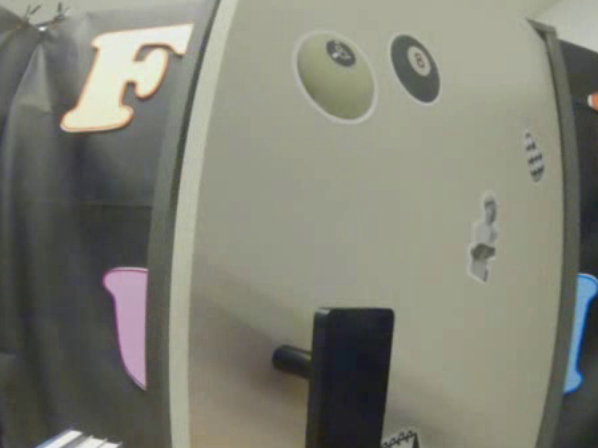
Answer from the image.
- Quick one: depth of the spot at (577, 67)? Answer in cm. Number only.
= 82.6
- Please estimate how far the spot at (84, 297) lies from the spot at (113, 420). Answer in cm. Number only.
= 28.4
- Could you estimate how far the spot at (132, 19) is from the camera? Answer in cm. Number only.
= 82.5
- What is the depth value of the spot at (40, 319)? Answer in cm. Number only.
= 75.2
- I need to know: is the spot at (113, 420) over 40 centimetres from the camera? (yes/no)
= Yes
- distance camera the spot at (84, 297)
Answer in cm. Number only.
= 75.8
- Determine whether the spot at (75, 67) is located at a distance greater than 40 centimetres from the camera. (yes/no)
= Yes
- Distance, the spot at (40, 319) to the spot at (152, 81)? Answer in cm. Number only.
= 57.6
